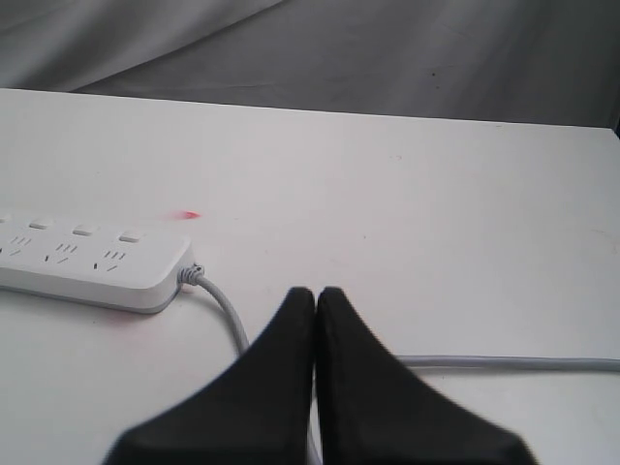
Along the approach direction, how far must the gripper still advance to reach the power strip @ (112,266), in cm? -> About 21.7 centimetres, forward only.
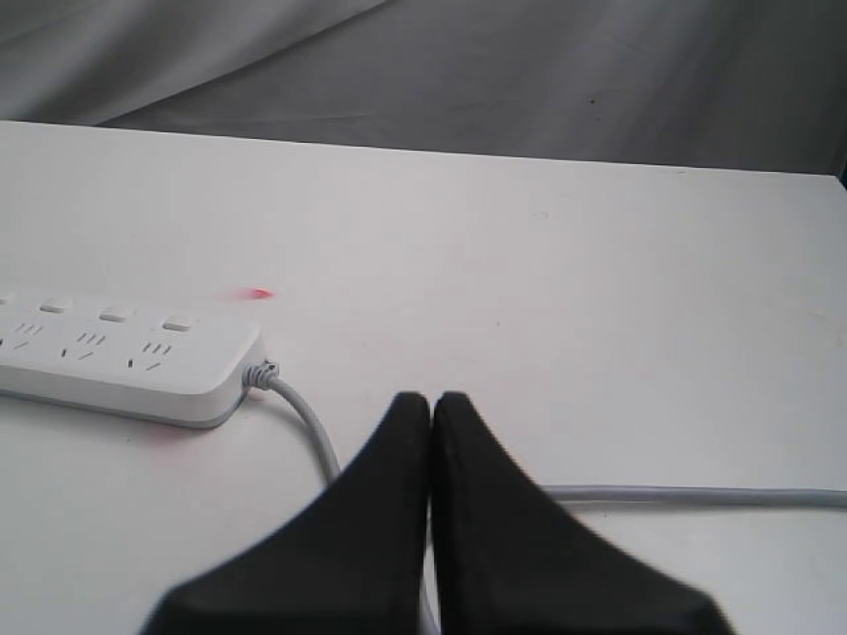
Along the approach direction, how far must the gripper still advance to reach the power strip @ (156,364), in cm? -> About 21.7 centimetres, forward only.
